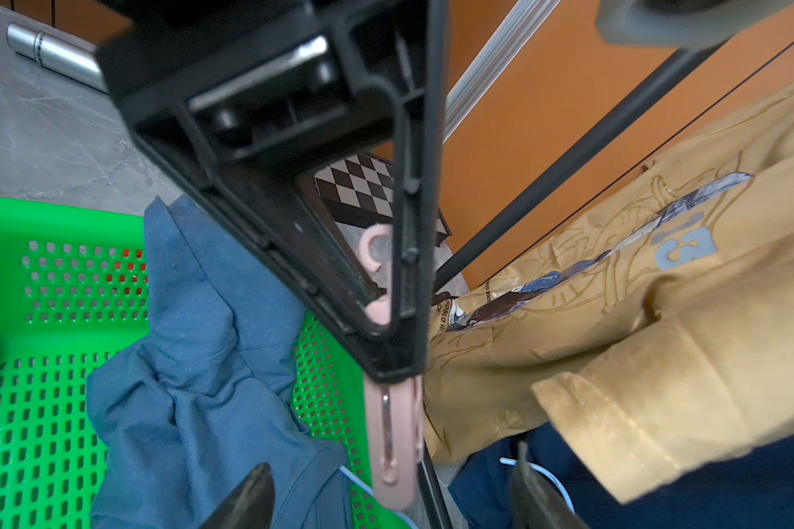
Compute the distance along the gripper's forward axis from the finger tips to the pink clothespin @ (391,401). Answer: 0.8 cm
